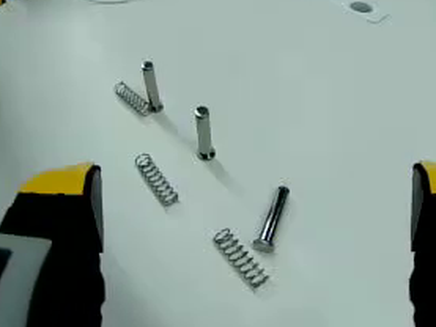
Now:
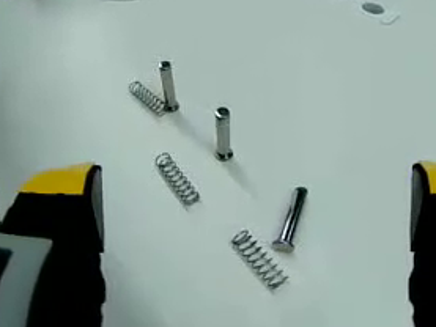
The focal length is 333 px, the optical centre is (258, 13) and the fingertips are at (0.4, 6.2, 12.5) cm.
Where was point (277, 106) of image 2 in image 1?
[261, 105]
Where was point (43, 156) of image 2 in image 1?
[33, 158]
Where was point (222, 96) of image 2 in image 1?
[204, 97]
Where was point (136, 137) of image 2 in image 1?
[120, 138]
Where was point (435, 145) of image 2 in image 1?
[425, 143]
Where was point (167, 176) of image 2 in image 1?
[147, 177]
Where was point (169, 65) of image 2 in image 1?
[151, 65]
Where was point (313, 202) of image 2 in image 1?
[294, 202]
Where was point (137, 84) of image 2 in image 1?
[122, 85]
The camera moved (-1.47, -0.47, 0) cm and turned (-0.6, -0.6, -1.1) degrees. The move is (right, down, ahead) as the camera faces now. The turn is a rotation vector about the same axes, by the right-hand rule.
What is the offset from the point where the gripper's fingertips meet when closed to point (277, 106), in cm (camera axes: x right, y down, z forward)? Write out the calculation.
In image 1: (261, 105)
Lens distortion: too large to triangulate
Estimated depth ≈ 34.6 cm
Right of the camera ≈ 2.0 cm
Down from the camera ≈ 9.9 cm
From the fingertips = (right, down, depth) − fingertips = (2.0, 9.9, 34.6) − (0.4, 6.2, 12.5) = (1.6, 3.7, 22.1) cm
If I closed now, would that point be between the fingertips? no
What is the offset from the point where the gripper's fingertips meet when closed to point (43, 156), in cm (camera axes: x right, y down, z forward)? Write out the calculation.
In image 1: (33, 158)
Lens distortion: too large to triangulate
Estimated depth ≈ 25.2 cm
Right of the camera ≈ -21.0 cm
Down from the camera ≈ 13.9 cm
From the fingertips = (right, down, depth) − fingertips = (-21.0, 13.9, 25.2) − (0.4, 6.2, 12.5) = (-21.4, 7.7, 12.7) cm
If I closed now, would that point be between the fingertips? no
